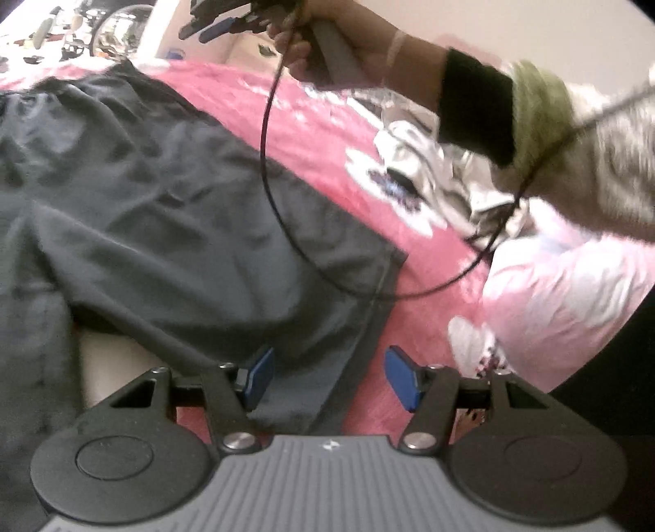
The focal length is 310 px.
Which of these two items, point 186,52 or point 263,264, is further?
point 186,52

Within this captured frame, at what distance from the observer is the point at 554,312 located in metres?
0.354

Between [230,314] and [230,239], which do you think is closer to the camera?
[230,314]

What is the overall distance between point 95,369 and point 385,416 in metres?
0.244

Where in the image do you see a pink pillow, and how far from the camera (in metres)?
(573, 286), 0.338 metres

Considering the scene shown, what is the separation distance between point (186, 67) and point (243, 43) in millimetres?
1074

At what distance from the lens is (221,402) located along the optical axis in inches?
3.03

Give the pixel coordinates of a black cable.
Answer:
(263, 144)

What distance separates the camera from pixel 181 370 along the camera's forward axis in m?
0.158

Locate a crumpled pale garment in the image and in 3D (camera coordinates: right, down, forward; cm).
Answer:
(430,172), at (23.5, -25.9, 66.1)

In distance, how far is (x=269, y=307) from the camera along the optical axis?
8.64 inches

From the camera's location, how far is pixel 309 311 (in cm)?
24.2

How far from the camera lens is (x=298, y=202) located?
344 millimetres

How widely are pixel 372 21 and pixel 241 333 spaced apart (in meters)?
0.257

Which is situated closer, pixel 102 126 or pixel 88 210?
pixel 88 210

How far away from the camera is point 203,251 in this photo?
221mm

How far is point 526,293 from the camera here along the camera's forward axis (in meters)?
0.395

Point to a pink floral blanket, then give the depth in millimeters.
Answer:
[319,135], 567 millimeters

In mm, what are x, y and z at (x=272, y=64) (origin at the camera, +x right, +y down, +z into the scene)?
(-276, -1023, 1146)

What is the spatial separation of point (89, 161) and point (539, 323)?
0.580 meters

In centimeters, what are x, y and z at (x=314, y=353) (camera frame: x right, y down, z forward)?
(-1.2, 5.4, 22.9)
